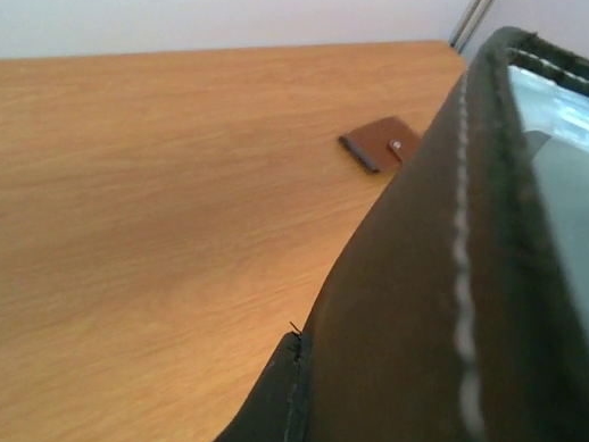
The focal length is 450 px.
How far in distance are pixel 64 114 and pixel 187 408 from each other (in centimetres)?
34.3

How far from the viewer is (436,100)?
2.324 feet

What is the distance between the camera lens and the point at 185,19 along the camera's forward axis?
584 millimetres

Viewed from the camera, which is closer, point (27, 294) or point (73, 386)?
point (73, 386)

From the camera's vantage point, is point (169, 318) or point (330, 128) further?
point (330, 128)

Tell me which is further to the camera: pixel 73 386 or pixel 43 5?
pixel 43 5

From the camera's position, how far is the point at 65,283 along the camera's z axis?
15.17 inches

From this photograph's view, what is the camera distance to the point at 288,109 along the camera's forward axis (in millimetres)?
596

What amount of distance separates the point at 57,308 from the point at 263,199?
22.0 centimetres

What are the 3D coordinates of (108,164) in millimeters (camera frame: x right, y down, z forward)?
(-193, -60, 469)

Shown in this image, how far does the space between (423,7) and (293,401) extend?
0.834m

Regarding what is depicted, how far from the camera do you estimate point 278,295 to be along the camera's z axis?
1.404 feet

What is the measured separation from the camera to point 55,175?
44.4 centimetres

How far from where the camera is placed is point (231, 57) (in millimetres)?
635

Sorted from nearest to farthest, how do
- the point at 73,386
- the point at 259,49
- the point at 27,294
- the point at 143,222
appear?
1. the point at 73,386
2. the point at 27,294
3. the point at 143,222
4. the point at 259,49

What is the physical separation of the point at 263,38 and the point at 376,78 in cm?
19.0

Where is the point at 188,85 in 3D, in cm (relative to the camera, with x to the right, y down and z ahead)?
(-13.7, -17.5, 57.3)

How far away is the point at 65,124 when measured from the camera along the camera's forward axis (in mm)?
485

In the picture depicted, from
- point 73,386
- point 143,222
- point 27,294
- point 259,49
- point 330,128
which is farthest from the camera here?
point 259,49

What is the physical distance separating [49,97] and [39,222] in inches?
6.77

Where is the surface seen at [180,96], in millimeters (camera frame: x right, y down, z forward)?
(-143, -158, 559)

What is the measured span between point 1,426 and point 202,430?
5.28 inches

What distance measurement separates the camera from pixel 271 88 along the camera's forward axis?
24.18 inches
